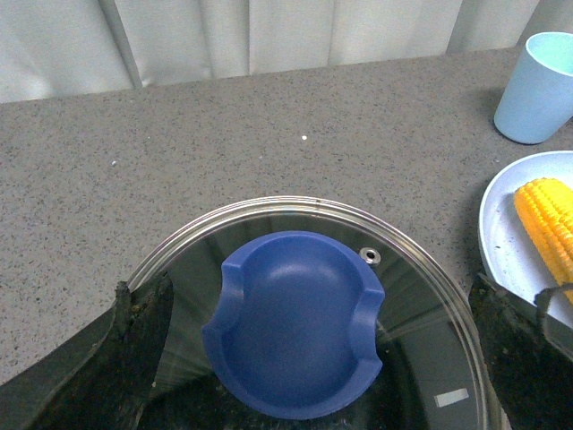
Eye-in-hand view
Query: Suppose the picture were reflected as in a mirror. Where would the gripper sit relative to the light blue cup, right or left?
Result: Right.
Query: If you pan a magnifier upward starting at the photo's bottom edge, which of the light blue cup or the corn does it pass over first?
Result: The corn.
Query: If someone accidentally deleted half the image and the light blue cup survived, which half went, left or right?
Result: Left.
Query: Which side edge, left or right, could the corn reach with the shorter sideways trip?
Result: Right.
